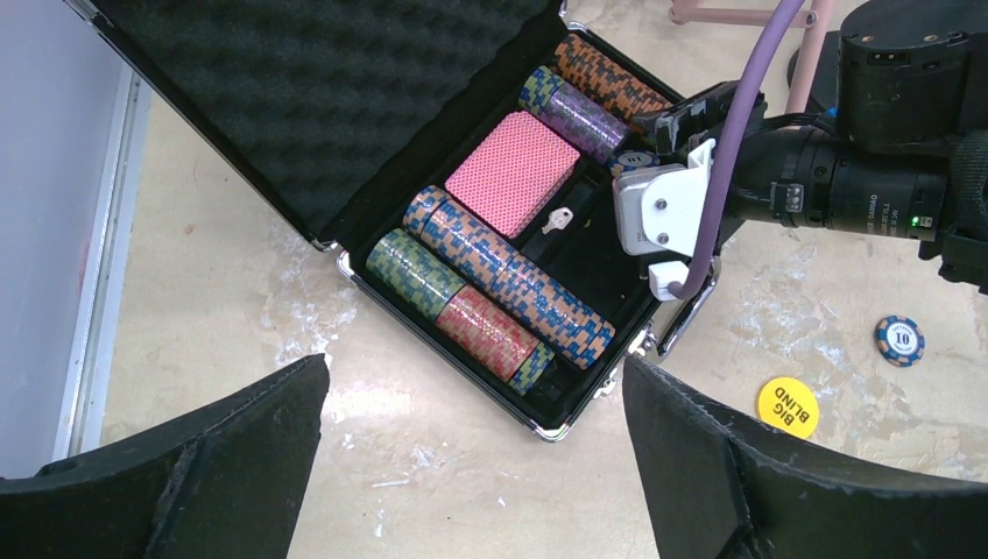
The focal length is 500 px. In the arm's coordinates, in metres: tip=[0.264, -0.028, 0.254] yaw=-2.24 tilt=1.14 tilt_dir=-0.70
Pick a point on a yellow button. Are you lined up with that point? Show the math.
Yellow button: pixel (787, 401)
Going straight down, the gripper lands at: (468, 410)
Error right in the image ≈ 0.253 m
Error up in the image ≈ 0.008 m
Image right, in the arm's axes = (cos(yaw), sin(yaw)) = (cos(-2.24), sin(-2.24)) = (-0.620, -0.784)
Image up, in the arm's axes = (-sin(yaw), cos(yaw)) = (0.784, -0.620)
Move = error right · image right + error up · image up = 0.253 · (-0.620, -0.784) + 0.008 · (0.784, -0.620) = (-0.151, -0.203) m
New position = tip + move = (0.264, -0.028) + (-0.151, -0.203) = (0.113, -0.231) m
Distance to move = √((-0.151)² + (-0.203)²) = 0.253 m
Lined up (within 0.02 m)? 0.253 ≥ 0.02, so no
